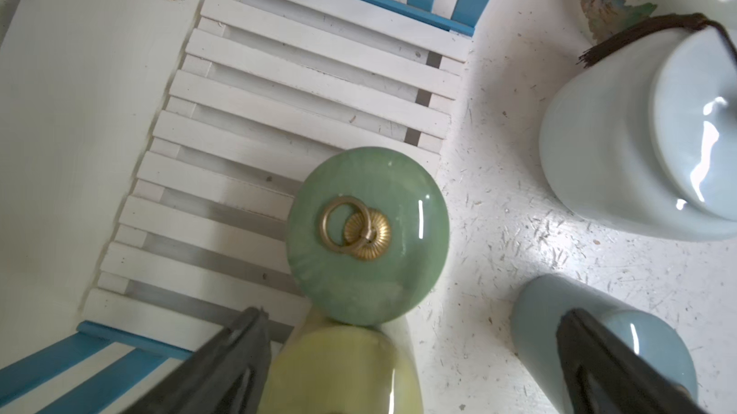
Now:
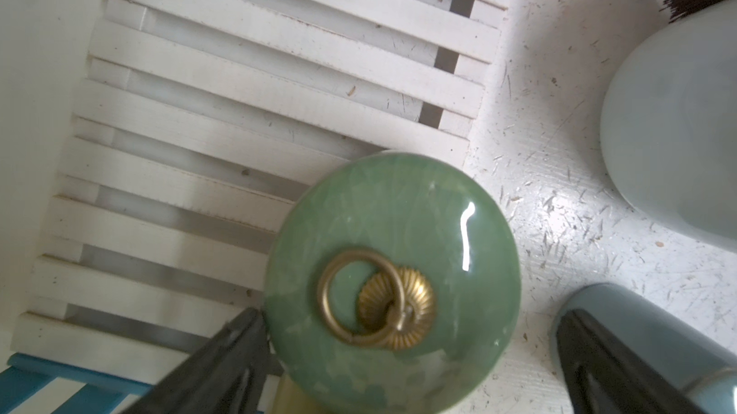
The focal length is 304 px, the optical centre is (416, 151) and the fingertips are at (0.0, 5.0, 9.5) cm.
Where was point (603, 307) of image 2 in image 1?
[548, 288]
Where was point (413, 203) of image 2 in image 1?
[378, 172]
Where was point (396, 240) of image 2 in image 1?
[367, 193]
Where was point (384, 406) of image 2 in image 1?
[356, 305]
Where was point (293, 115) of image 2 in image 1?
[309, 135]
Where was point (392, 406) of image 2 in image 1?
[362, 306]
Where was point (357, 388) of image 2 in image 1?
[340, 288]
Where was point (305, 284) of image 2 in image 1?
[313, 218]
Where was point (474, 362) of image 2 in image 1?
[421, 287]
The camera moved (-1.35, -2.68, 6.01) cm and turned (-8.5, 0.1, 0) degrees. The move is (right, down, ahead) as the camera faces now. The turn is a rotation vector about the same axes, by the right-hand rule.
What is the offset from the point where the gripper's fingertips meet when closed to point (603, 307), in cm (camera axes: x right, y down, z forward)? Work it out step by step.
Match in image 1: (548, 288)
Lens distortion: small
Corrected for the turn = (548, 288) rotated by (8.5, -0.1, 0) degrees = (540, 237)
Shift in y = 237 - 307 = -70 px
Pixels from centre = 237 - 151 = 86 px
Depth = (focal length * move down - pixels from centre * move ahead) / shift = (304 * (-2.68) - 86 * 6.01) / (-70) = (-814.72 - 516.86) / (-70) = -1331.58 / (-70) = 19.0 cm
Right of the camera ~ 11.7 cm
Down from the camera ~ 9.2 cm
From the fingertips = (right, down, depth) - fingertips = (11.7, 9.2, 19.0) - (0.0, 5.0, 9.5) = (11.7, 4.2, 9.5) cm
Would closing now pinch that exact spot? no
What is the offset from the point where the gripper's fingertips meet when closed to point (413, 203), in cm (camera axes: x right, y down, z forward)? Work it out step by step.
Match in image 1: (378, 172)
Lens distortion: small
Corrected for the turn = (378, 172) rotated by (8.5, -0.1, 0) degrees = (377, 127)
Shift in y = 127 - 203 = -76 px
Pixels from centre = 127 - 151 = -24 px
Depth = (focal length * move down - pixels from centre * move ahead) / shift = (304 * (-2.68) - (-24) * 6.01) / (-76) = (-814.72 - (-144.24)) / (-76) = -670.48 / (-76) = 8.8 cm
Right of the camera = (x - centre x) * depth / focal length = (413 - 416) * 8.8 / 304 = -0.1 cm
Down from the camera = (y - centre y) * depth / focal length = (203 - 151) * 8.8 / 304 = 1.5 cm
From the fingertips = (right, down, depth) - fingertips = (-0.1, 1.5, 8.8) - (0.0, 5.0, 9.5) = (-0.1, -3.5, -0.7) cm
Would closing now pinch that exact spot? no
